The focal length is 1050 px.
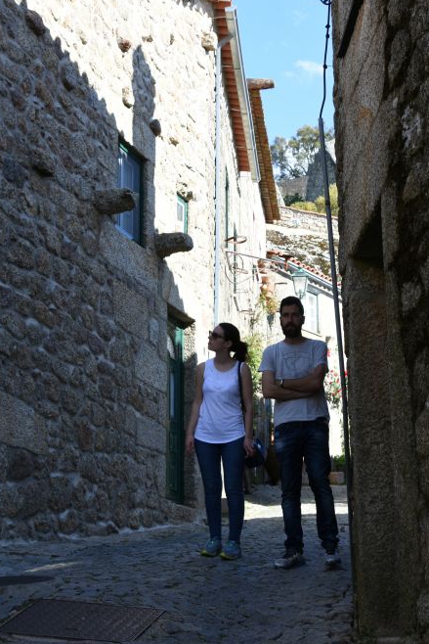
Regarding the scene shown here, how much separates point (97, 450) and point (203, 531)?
1.12 metres

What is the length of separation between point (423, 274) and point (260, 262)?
20.1 metres

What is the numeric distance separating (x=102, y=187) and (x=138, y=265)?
108 cm

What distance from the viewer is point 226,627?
4926 mm

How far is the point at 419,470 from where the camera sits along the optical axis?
354 cm

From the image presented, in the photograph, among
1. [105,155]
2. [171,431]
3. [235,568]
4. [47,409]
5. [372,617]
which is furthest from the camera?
[171,431]

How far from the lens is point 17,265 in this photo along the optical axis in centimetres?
735

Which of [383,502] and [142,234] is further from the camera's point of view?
[142,234]

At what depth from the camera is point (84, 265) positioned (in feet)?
28.0

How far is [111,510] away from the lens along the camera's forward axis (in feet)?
28.4

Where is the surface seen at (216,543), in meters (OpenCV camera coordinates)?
(0.01, 1.40, 6.65)

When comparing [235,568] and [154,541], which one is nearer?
[235,568]

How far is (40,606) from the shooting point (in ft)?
16.6

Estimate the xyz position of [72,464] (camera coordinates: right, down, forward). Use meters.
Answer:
(-1.08, 1.08, 8.00)

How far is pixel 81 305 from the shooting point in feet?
27.6

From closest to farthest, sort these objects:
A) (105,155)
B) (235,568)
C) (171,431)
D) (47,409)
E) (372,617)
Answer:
1. (372,617)
2. (235,568)
3. (47,409)
4. (105,155)
5. (171,431)

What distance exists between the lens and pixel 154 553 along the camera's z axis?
6874 millimetres

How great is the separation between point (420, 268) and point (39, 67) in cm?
517

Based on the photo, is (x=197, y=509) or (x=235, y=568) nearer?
(x=235, y=568)

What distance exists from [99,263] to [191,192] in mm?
3301

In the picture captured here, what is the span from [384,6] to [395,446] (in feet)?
5.64

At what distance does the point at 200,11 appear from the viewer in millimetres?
12793

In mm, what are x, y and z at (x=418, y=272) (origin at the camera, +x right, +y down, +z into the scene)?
(701, -169, 3597)
